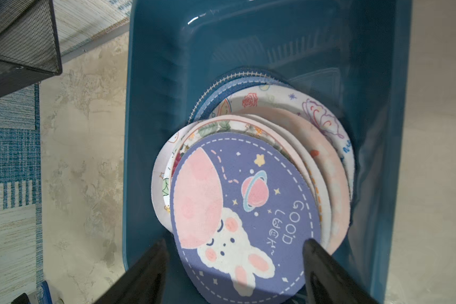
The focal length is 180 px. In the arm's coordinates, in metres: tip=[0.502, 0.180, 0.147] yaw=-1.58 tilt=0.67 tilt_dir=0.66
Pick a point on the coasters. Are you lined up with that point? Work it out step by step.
Coasters: pixel (245, 208)
Where the gripper would land if lowered vertically: (274, 212)
Error right in the image ~ -0.029 m
Error up in the image ~ 0.000 m
Image right, in the arm's axes = (cos(yaw), sin(yaw)) = (cos(-1.58), sin(-1.58)) = (-0.009, -1.000)
Image up, in the arm's axes = (-sin(yaw), cos(yaw)) = (1.000, -0.009)
Move = error right * image right + error up * image up = -0.029 * (-0.009, -1.000) + 0.000 * (1.000, -0.009) = (0.000, 0.029) m
New position = tip + move = (0.502, 0.180) + (0.000, 0.029) = (0.502, 0.209) m
Distance to move = sqrt(0.000**2 + 0.029**2) = 0.029 m
Lined up (within 0.02 m)? 0.029 >= 0.02, so no
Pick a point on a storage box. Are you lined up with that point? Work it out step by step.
Storage box: pixel (154, 75)
Where the gripper would land if lowered vertically: (274, 212)
Error right in the image ~ -0.154 m
Error up in the image ~ 0.148 m
Image right, in the arm's axes = (cos(yaw), sin(yaw)) = (cos(-1.58), sin(-1.58)) = (-0.009, -1.000)
Image up, in the arm's axes = (-sin(yaw), cos(yaw)) = (1.000, -0.009)
Move = error right * image right + error up * image up = -0.154 * (-0.009, -1.000) + 0.148 * (1.000, -0.009) = (0.149, 0.153) m
New position = tip + move = (0.502, 0.180) + (0.149, 0.153) = (0.651, 0.333) m
Distance to move = sqrt(0.149**2 + 0.153**2) = 0.214 m
Lined up (within 0.02 m)? 0.214 >= 0.02, so no
